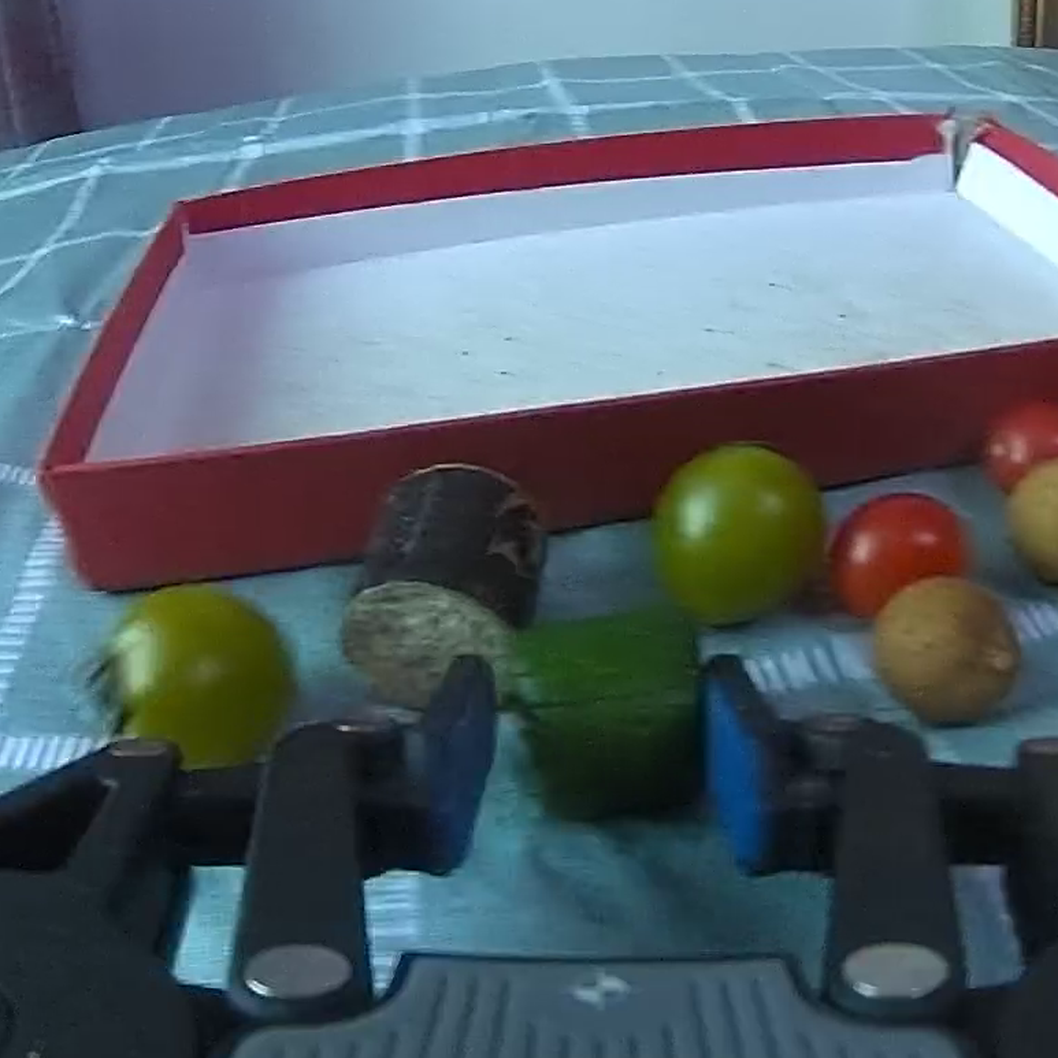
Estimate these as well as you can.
Which way would a fan aimed from the green tomato at (737, 524) at the red cherry tomato at (904, 537) push the air, right or left as seen by the camera?
Answer: right
For the green tomato at (737, 524) to be deleted by the crop, which half of the frame should be trimmed off, left or right?
Answer: right
If this photo were rotated 90 degrees clockwise, would the red cherry tomato at (904, 537) end up nearer the top or bottom?
Answer: bottom
